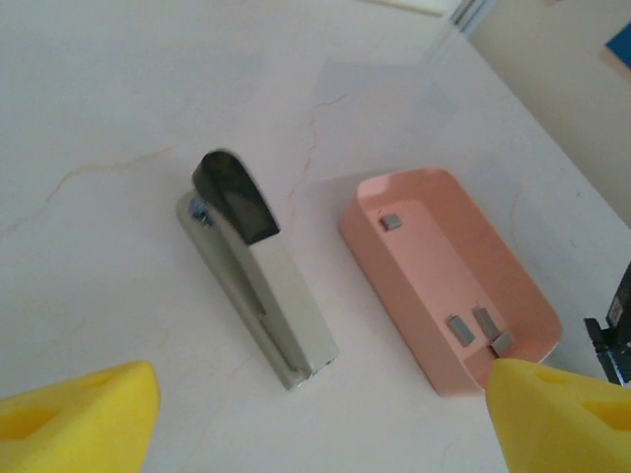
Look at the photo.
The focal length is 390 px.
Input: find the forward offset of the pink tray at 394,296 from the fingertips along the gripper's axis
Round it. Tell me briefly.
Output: Approx. 17 centimeters.
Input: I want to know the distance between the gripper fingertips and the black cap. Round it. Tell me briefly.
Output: Close to 15 centimeters.
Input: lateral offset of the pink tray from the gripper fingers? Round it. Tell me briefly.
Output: Something like 6 centimeters right.
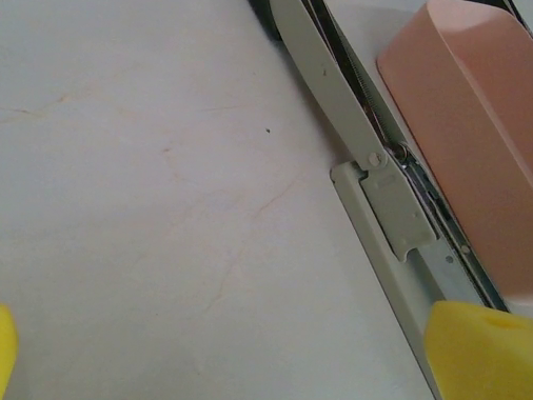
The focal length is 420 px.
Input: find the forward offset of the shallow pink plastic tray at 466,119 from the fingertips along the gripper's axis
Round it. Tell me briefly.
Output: Approx. 14 centimeters.
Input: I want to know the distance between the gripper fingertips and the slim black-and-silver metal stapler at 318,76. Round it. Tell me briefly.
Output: Close to 14 centimeters.
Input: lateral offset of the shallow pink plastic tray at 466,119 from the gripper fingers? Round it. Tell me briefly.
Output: Something like 13 centimeters right.
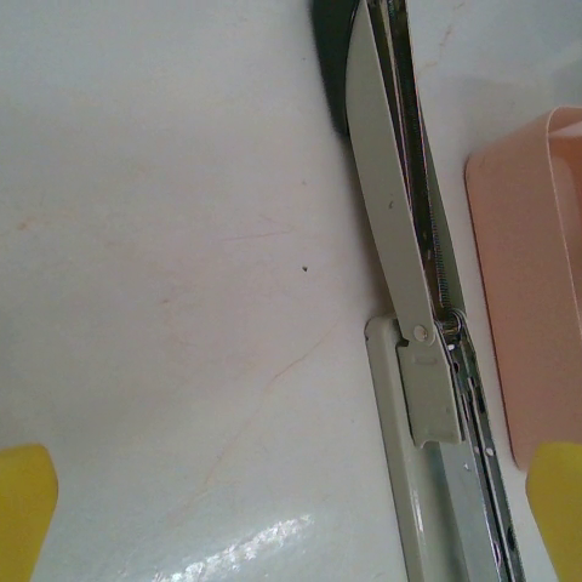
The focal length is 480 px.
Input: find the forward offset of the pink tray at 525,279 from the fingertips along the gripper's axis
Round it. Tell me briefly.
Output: Approx. 12 centimeters.
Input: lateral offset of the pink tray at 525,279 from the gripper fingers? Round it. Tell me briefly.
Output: Something like 11 centimeters right.
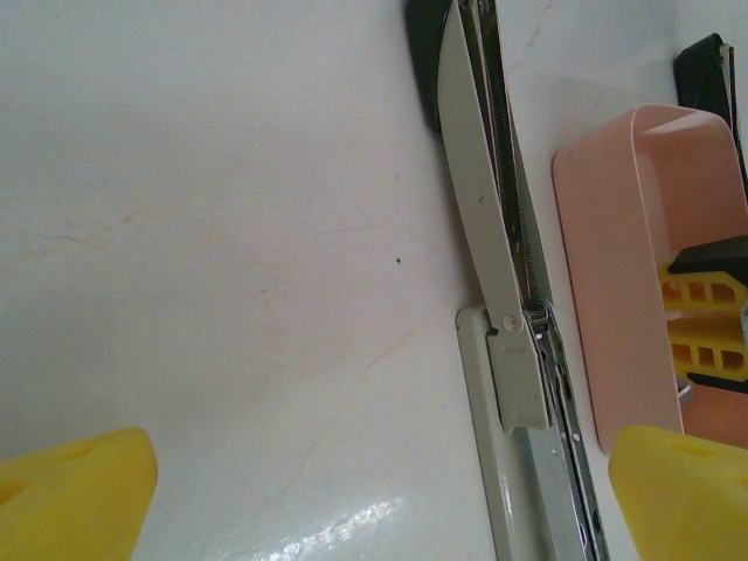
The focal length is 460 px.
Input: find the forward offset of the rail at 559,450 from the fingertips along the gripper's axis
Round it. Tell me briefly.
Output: Approx. 6 centimeters.
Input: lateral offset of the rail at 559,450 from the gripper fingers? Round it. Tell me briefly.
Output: Something like 7 centimeters right.
